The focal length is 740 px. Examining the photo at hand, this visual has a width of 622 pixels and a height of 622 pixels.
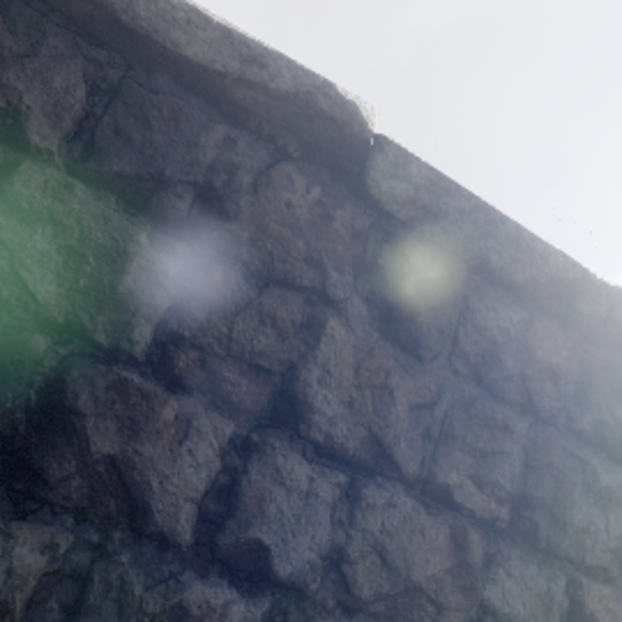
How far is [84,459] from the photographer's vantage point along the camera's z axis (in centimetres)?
197

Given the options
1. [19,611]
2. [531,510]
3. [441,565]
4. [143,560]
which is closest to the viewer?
[19,611]

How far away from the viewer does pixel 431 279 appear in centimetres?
258

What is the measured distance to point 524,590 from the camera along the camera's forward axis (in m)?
2.60

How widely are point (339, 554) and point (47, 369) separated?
1.03 metres

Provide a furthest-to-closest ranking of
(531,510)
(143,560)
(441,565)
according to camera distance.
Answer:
(531,510)
(441,565)
(143,560)

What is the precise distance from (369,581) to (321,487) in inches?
13.2

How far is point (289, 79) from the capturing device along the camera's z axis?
7.75ft

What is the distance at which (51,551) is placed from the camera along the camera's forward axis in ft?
6.25

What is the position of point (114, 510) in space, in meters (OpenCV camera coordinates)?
(-0.52, 0.52, 1.99)

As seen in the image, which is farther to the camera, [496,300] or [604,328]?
[604,328]

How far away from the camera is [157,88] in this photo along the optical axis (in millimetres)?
2183

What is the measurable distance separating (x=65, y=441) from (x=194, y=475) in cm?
37

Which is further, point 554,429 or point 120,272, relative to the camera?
point 554,429

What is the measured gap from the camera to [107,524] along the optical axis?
1.97 meters

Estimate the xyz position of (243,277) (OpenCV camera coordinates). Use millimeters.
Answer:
(-204, -107, 2242)

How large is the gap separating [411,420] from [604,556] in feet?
3.30

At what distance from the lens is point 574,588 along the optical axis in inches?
107

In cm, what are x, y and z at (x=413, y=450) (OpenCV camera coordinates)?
(34, 45, 246)

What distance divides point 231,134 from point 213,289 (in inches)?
19.5

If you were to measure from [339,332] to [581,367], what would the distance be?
3.59ft

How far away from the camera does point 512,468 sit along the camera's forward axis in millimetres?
2646

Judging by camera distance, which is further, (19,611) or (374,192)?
(374,192)
